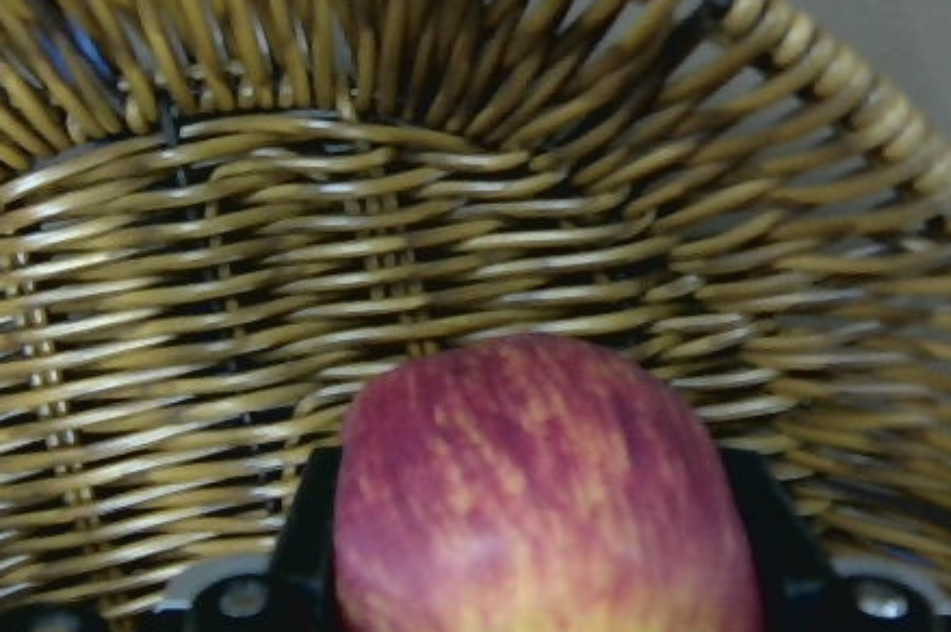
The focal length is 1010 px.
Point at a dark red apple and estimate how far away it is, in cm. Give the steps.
Position in the image: (542, 540)
Edges: (336, 516), (737, 516)
Apparent size = 737 - 336 = 401 px
Actual size ≈ 4.7 cm
Distance = focal length × actual size / apparent size = 1010 × 4.7 / 401 = 11.8 cm
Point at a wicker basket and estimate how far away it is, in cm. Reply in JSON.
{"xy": [133, 146], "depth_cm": 17.1}
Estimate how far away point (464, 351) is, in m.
0.137
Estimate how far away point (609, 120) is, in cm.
16.3
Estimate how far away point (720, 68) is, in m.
0.146
